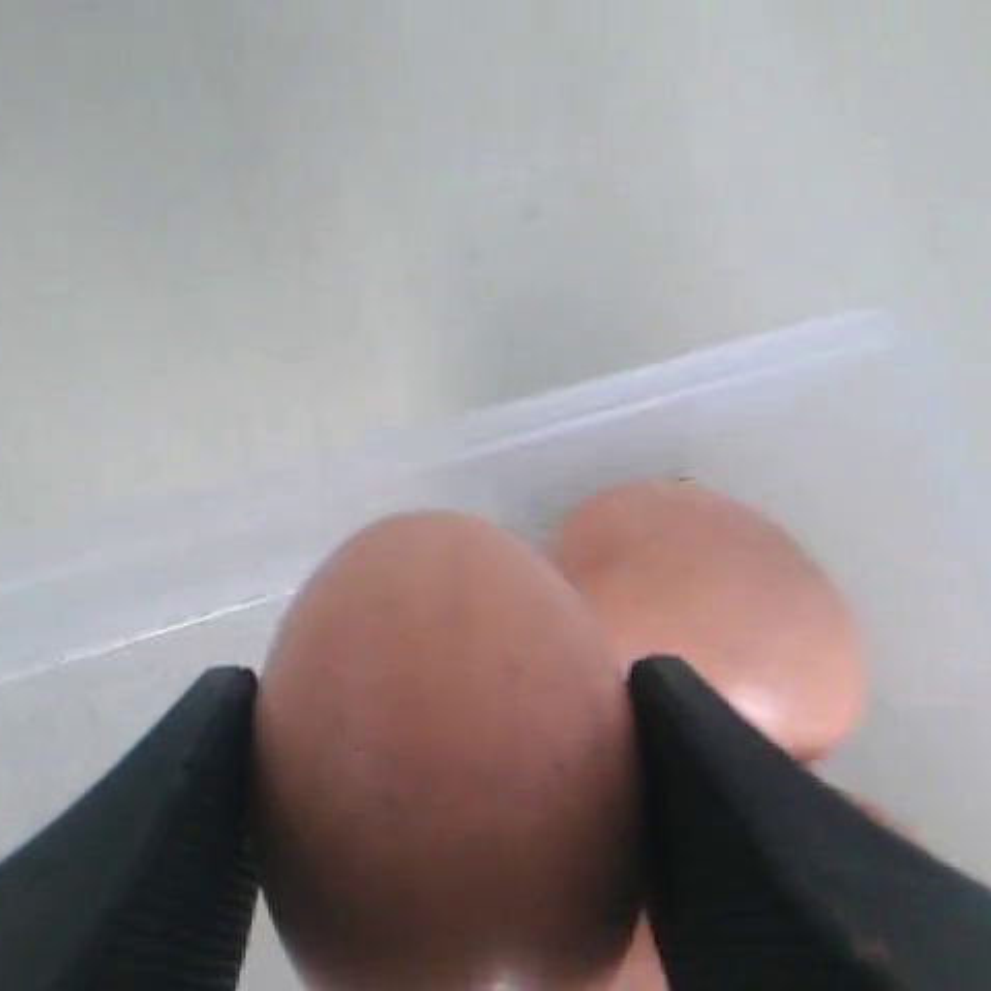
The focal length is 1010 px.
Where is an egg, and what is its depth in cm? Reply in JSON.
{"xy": [446, 826], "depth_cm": 8.7}
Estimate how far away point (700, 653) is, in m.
0.16
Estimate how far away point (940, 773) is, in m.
0.21
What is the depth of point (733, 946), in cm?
8.5
